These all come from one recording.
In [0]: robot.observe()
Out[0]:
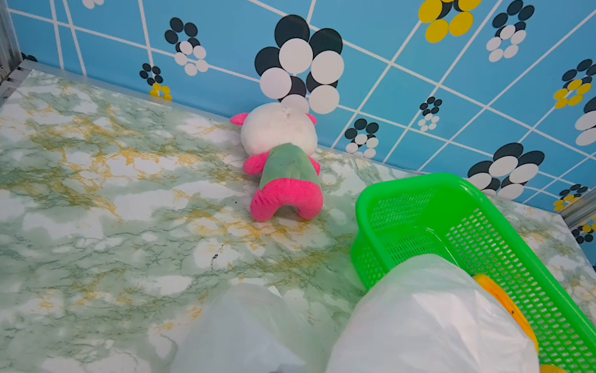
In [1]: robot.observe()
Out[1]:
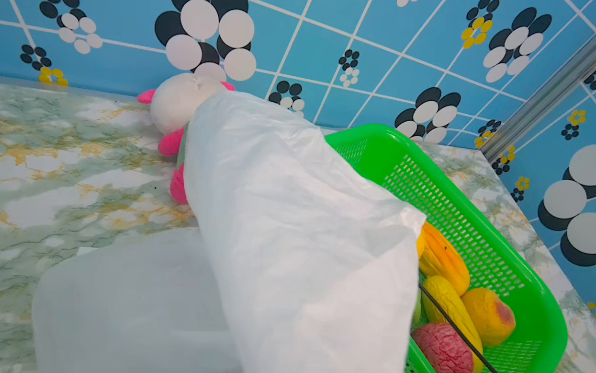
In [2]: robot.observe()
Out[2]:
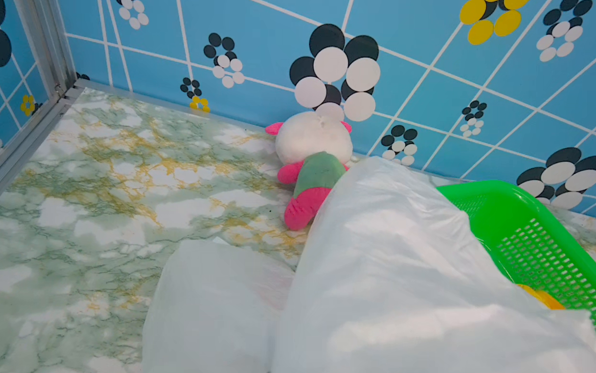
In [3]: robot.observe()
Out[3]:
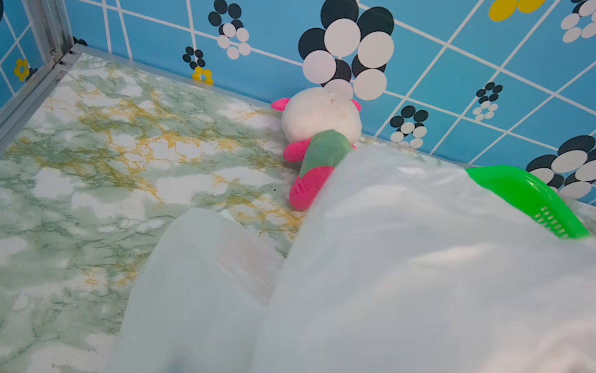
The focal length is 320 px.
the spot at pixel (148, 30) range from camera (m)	0.517
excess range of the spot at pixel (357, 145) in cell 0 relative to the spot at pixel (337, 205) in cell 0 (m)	0.116
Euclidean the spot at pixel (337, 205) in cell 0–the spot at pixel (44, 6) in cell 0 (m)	0.526
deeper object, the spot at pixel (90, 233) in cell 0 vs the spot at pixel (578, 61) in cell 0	spot at pixel (578, 61) in cell 0
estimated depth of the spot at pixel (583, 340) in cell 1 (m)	0.559
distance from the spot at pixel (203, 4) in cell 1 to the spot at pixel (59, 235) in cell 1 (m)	0.347
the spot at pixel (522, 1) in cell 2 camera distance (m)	0.468
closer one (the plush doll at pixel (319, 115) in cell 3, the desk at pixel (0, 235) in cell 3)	desk
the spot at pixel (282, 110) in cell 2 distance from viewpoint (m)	0.594
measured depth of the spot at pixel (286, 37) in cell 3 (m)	0.516
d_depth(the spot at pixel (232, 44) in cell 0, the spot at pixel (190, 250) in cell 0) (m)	0.118
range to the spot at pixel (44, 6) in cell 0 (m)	0.465
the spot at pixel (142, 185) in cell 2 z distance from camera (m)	0.444
